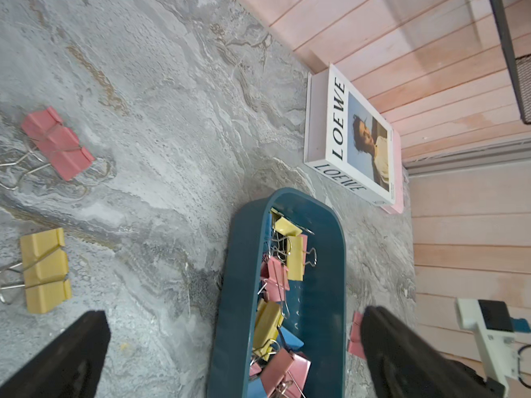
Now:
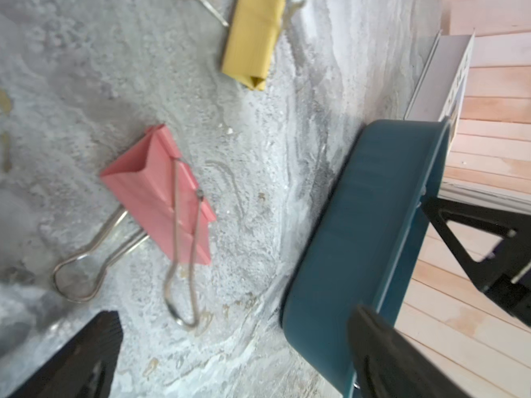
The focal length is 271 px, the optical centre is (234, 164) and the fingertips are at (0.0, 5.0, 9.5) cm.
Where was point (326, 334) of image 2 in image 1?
out of view
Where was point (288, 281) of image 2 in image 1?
[204, 383]
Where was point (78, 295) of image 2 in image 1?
out of view
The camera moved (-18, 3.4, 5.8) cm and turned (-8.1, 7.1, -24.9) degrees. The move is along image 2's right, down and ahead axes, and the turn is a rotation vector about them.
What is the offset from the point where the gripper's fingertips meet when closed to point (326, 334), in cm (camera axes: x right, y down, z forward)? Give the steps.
Same point in image 1: out of view, so can't triangulate
Estimated depth ≈ 18.8 cm
Right of the camera ≈ 6.4 cm
Down from the camera ≈ 11.1 cm
Offset = (right, down, depth) - fingertips = (6.4, 11.1, 18.8) - (0.0, 5.0, 9.5) = (6.4, 6.1, 9.3) cm
Is that point where the fingertips would close? no
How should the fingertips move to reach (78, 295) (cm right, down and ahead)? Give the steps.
Same point in image 1: out of view, so can't triangulate
Estimated depth ≈ 9.5 cm
Right of the camera ≈ -5.5 cm
Down from the camera ≈ 4.3 cm
Offset = (right, down, depth) - fingertips = (-5.5, 4.3, 9.5) - (0.0, 5.0, 9.5) = (-5.5, -0.7, 0.0) cm
Is that point where the fingertips would close? no
